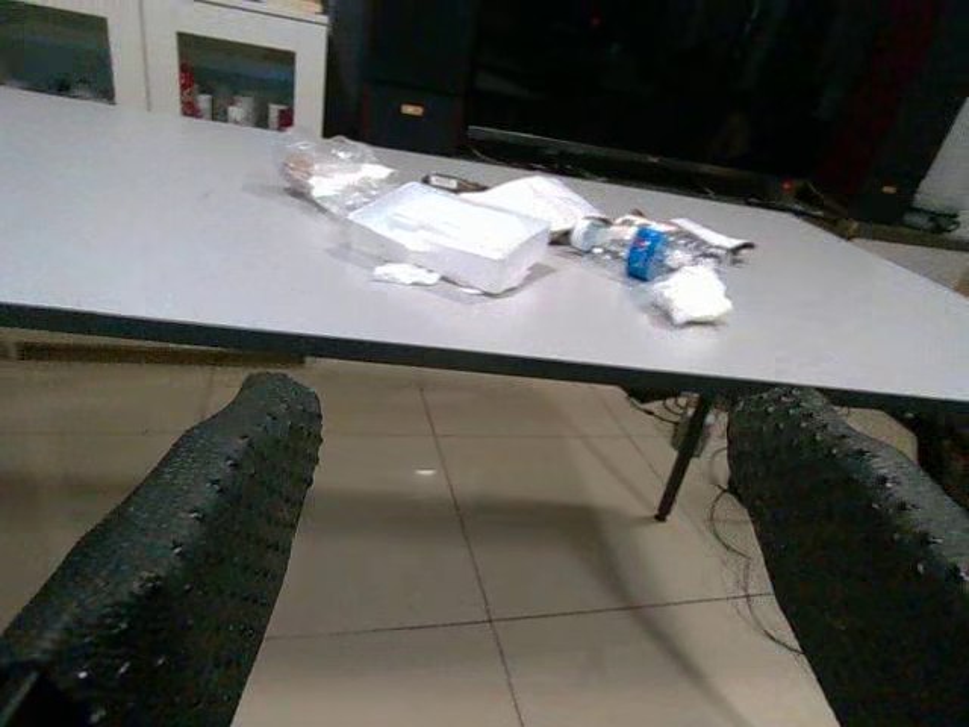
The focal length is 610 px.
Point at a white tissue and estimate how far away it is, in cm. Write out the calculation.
Position in the image: (691, 296)
Edge pixels: (677, 271), (702, 321)
Apparent span = sqrt((702 - 677)**2 + (321 - 271)**2) = 56 px
Actual span ~ 4.7 cm
Depth = focal length * actual span / apparent span = 610 * 4.7 / 56 = 51.2 cm
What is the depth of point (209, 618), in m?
0.06
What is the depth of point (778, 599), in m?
0.09
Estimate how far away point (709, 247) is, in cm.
69.2
